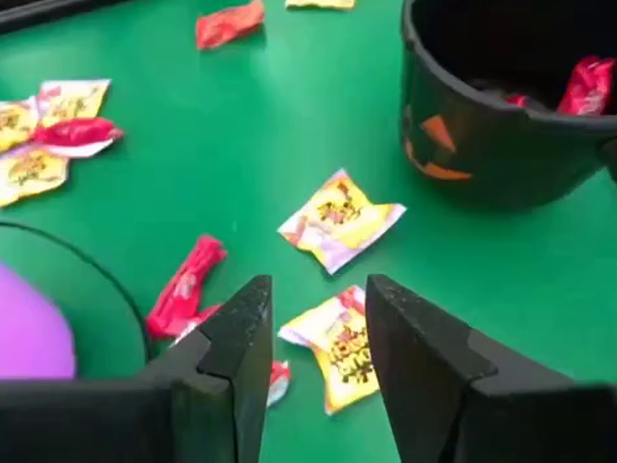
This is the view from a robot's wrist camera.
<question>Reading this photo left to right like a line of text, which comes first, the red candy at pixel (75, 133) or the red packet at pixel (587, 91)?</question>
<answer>the red candy</answer>
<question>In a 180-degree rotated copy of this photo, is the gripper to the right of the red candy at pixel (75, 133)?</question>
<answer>no</answer>
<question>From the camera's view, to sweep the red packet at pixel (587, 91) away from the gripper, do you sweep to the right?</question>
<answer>yes</answer>
